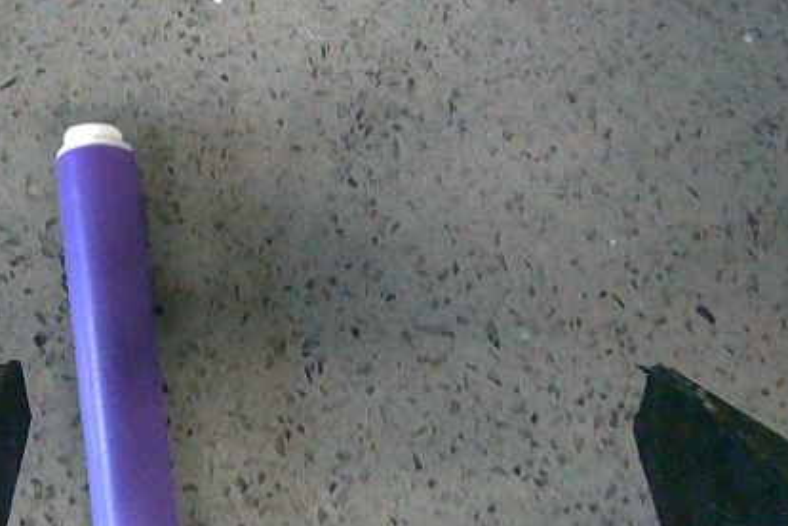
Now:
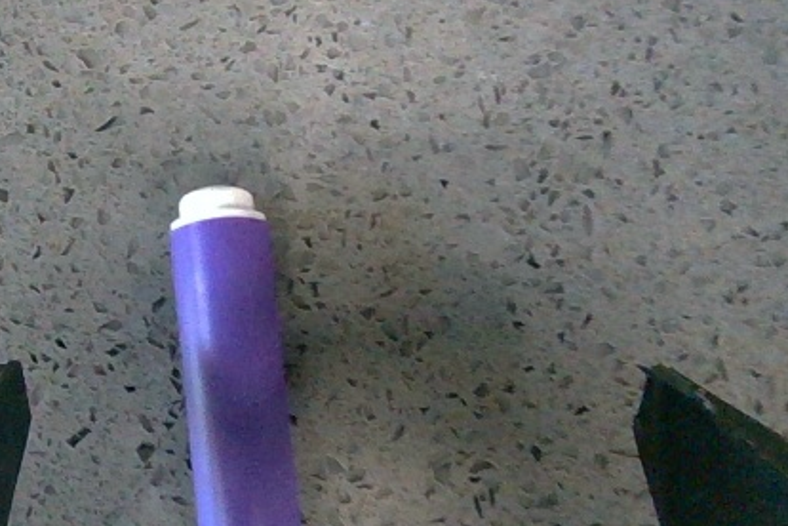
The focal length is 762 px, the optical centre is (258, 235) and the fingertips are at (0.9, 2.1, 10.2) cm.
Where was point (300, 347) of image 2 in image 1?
[165, 254]
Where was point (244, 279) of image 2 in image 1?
[115, 194]
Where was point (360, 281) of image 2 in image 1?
[213, 201]
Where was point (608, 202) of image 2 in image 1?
[412, 134]
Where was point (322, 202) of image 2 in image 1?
[182, 140]
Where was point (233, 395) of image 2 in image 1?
[105, 287]
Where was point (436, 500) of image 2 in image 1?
[275, 371]
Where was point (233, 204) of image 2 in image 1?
[104, 135]
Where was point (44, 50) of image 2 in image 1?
out of view
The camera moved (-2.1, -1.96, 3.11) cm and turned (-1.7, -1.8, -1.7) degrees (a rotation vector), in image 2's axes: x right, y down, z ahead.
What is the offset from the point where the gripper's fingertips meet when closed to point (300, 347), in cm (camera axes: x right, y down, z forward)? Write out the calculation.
In image 1: (165, 254)
Lens distortion: small
With the camera's turn undone = (165, 254) rotated by (1.7, 1.8, 1.7) degrees = (189, 229)
Disparity in y = 229 - 347 = -118 px
Pixels from centre = 229 - 235 = -6 px
Depth = (focal length · move down - pixels from centre · move ahead) / disparity = (762 · (-1.96) - (-6) · 3.11) / (-118) = (-1493.52 - (-18.66)) / (-118) = -1474.86 / (-118) = 12.5 cm
Right of the camera = (x - centre x) · depth / focal length = (300 - 258) · 12.5 / 762 = 0.7 cm
Down from the camera = (y - centre y) · depth / focal length = (347 - 235) · 12.5 / 762 = 1.8 cm
Offset = (right, down, depth) - fingertips = (0.7, 1.8, 12.5) - (0.9, 2.1, 10.2) = (-0.2, -0.3, 2.3) cm
Would closing now pinch that exact spot? no
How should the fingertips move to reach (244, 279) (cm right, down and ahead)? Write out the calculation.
In image 1: (115, 194)
Lens distortion: small
With the camera's turn undone = (115, 194) rotated by (1.7, 1.8, 1.7) degrees = (141, 168)
Disparity in y = 168 - 279 = -111 px
Pixels from centre = 168 - 235 = -67 px
Depth = (focal length · move down - pixels from centre · move ahead) / disparity = (762 · (-1.96) - (-67) · 3.11) / (-111) = (-1493.52 - (-208.37)) / (-111) = -1285.15 / (-111) = 11.6 cm
Right of the camera = (x - centre x) · depth / focal length = (244 - 258) · 11.6 / 762 = -0.2 cm
Down from the camera = (y - centre y) · depth / focal length = (279 - 235) · 11.6 / 762 = 0.7 cm
Offset = (right, down, depth) - fingertips = (-0.2, 0.7, 11.6) - (0.9, 2.1, 10.2) = (-1.1, -1.4, 1.4) cm
Would closing now pinch that exact spot? no
